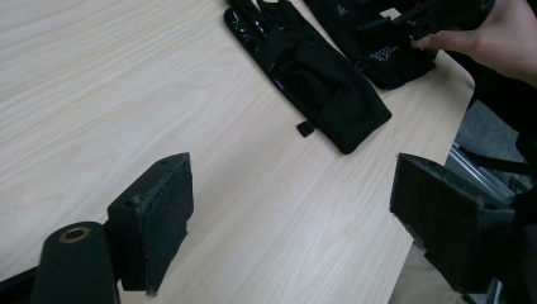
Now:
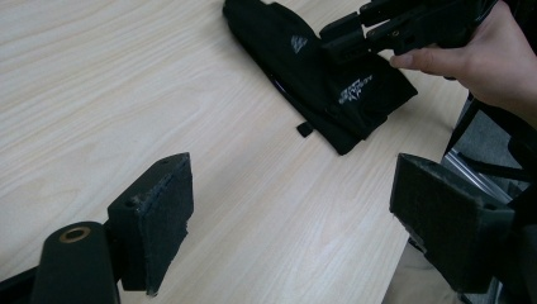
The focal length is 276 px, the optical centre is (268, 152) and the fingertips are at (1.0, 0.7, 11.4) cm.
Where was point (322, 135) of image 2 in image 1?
[324, 134]
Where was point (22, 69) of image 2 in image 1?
[0, 65]
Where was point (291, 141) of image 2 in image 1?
[291, 140]
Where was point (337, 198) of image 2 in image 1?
[339, 200]
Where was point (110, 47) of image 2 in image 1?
[97, 41]
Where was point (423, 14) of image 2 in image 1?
[435, 6]
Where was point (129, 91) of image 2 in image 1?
[118, 89]
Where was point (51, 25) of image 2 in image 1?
[32, 18]
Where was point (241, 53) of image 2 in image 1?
[237, 48]
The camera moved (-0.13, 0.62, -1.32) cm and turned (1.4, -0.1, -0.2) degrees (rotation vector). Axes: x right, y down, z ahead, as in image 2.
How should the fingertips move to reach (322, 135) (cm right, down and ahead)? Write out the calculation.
In image 1: (324, 134)
Lens distortion: small
With the camera's turn undone = (324, 134) rotated by (-1.4, 0.1, 0.2) degrees = (324, 141)
Shift in y = 141 - 135 = 6 px, too small to triangulate
Depth by eye ≈ 28.1 cm
Right of the camera = (x - centre x) · depth / focal length = (322 - 268) · 28.1 / 276 = 5.5 cm
Down from the camera = (y - centre y) · depth / focal length = (135 - 152) · 28.1 / 276 = -1.7 cm
Offset = (right, down, depth) - fingertips = (5.5, -1.7, 28.1) - (1.0, 0.7, 11.4) = (4.5, -2.4, 16.7) cm
Between the fingers? no
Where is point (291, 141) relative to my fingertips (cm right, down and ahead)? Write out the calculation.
In image 1: (291, 140)
Lens distortion: small
With the camera's turn undone = (291, 140) rotated by (-1.4, 0.1, 0.2) degrees = (291, 147)
Shift in y = 147 - 141 = 6 px, too small to triangulate
Depth by eye ≈ 26.7 cm
Right of the camera = (x - centre x) · depth / focal length = (291 - 268) · 26.7 / 276 = 2.2 cm
Down from the camera = (y - centre y) · depth / focal length = (141 - 152) · 26.7 / 276 = -1.1 cm
Offset = (right, down, depth) - fingertips = (2.2, -1.1, 26.7) - (1.0, 0.7, 11.4) = (1.2, -1.8, 15.3) cm
Between the fingers? no
